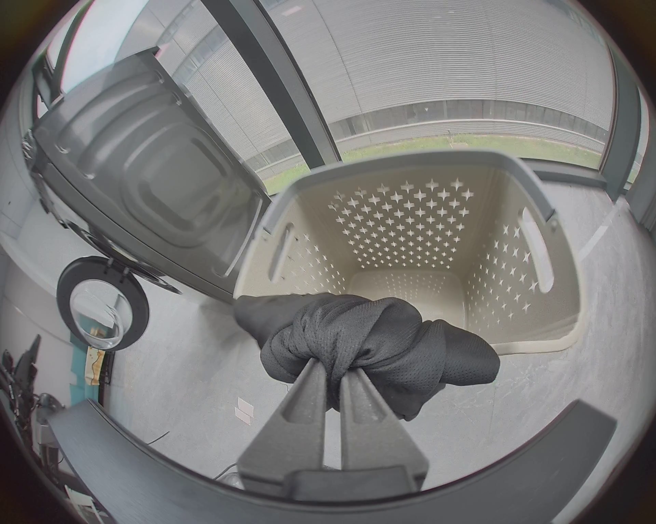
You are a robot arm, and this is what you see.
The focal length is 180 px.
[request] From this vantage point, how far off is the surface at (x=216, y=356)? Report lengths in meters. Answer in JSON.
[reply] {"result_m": 0.621}
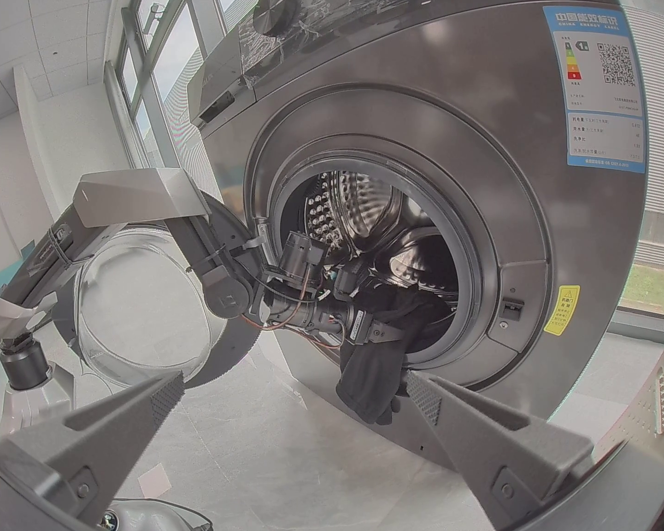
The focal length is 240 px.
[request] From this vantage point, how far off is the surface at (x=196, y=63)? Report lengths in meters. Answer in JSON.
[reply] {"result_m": 1.094}
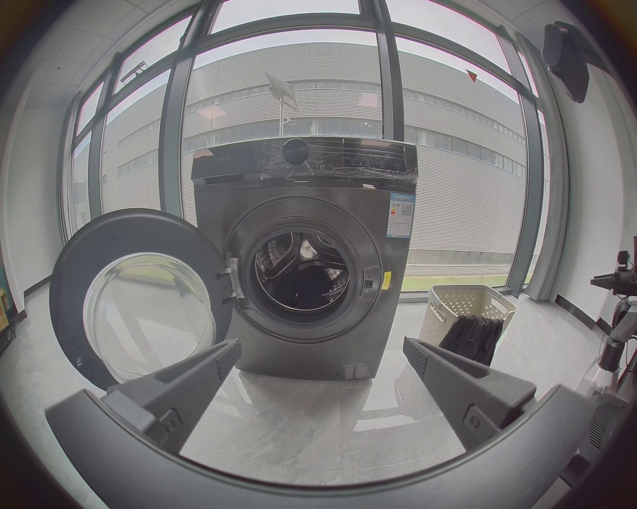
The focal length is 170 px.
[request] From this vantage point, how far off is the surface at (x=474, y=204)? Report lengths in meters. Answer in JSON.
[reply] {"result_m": 0.959}
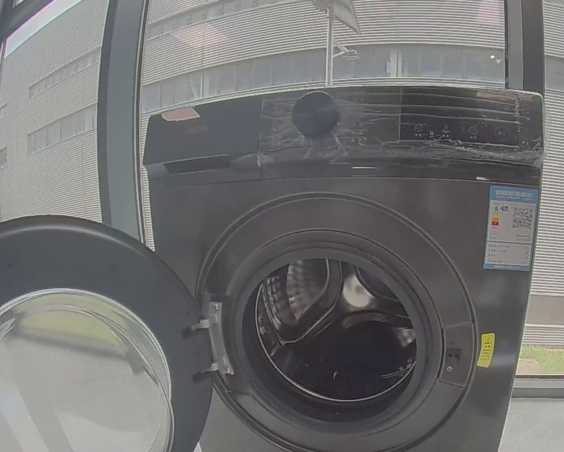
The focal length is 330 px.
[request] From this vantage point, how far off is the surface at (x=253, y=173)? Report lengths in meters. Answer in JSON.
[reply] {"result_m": 0.479}
